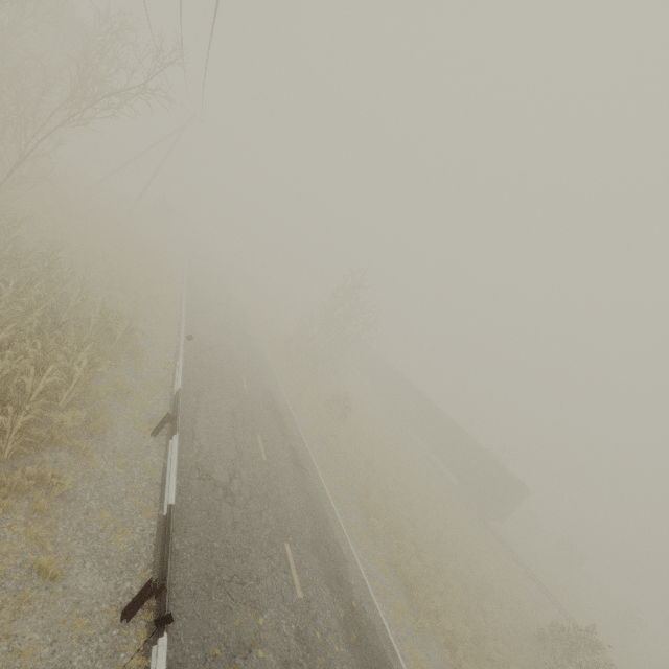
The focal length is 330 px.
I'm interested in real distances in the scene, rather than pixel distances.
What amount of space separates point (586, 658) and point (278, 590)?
1671 cm

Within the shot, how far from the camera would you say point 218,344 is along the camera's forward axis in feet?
66.3

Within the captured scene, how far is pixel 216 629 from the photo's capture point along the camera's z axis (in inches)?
259

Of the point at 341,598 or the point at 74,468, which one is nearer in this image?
the point at 74,468

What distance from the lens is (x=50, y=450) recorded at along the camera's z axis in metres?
7.48

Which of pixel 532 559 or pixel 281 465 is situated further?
pixel 532 559

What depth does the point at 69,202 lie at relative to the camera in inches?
900

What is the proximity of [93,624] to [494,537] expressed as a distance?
30984mm

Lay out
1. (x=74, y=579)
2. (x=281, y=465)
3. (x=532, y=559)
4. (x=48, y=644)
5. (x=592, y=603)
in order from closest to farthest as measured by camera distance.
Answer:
(x=48, y=644) < (x=74, y=579) < (x=281, y=465) < (x=532, y=559) < (x=592, y=603)

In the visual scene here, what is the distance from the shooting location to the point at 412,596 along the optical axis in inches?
505

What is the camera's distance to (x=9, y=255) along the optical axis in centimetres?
1155

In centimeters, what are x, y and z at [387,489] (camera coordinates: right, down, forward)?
(308, 906, 1953)

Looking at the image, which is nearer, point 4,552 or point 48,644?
point 48,644

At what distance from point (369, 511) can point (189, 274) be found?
986 inches

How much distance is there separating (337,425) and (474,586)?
11186 mm

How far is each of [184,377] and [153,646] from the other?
9.95 m

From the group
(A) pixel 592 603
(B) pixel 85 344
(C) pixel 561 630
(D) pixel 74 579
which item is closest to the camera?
(D) pixel 74 579

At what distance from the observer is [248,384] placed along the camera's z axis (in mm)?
18188

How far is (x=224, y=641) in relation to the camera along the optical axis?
6480mm

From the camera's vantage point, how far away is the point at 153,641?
17.4 feet

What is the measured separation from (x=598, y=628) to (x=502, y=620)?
72.3 ft
